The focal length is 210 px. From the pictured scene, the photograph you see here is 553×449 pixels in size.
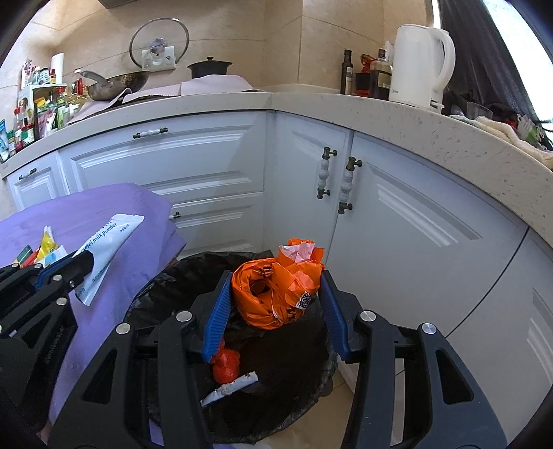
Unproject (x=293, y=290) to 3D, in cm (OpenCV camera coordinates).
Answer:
(0.8, 3.3, 10.2)

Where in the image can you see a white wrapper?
(229, 386)

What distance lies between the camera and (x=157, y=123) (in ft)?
1.745

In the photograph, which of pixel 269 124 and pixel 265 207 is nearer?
pixel 269 124

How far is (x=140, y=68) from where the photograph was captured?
712 mm

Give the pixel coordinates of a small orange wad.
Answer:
(226, 366)

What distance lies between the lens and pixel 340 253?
47.1 cm

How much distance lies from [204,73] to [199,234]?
67.8 centimetres

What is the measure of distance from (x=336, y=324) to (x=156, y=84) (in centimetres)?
127.8

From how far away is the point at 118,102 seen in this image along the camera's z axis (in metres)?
0.478

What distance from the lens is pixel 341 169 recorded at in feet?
1.338

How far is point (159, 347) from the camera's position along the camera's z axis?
5.5cm

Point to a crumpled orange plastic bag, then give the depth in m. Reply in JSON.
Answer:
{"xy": [276, 294], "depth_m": 0.108}

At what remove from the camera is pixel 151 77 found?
2.591 feet

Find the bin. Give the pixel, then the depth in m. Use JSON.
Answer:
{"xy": [304, 366], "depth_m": 0.205}

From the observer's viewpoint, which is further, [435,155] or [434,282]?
[434,282]

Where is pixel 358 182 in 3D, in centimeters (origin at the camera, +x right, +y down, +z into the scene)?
(15.3, -7.7, 37.5)

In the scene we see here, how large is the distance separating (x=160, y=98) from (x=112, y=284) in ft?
2.040

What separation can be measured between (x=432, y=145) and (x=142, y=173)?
2.497 feet

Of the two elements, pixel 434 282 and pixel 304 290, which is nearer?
pixel 304 290

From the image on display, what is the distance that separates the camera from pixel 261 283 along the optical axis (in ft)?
0.381
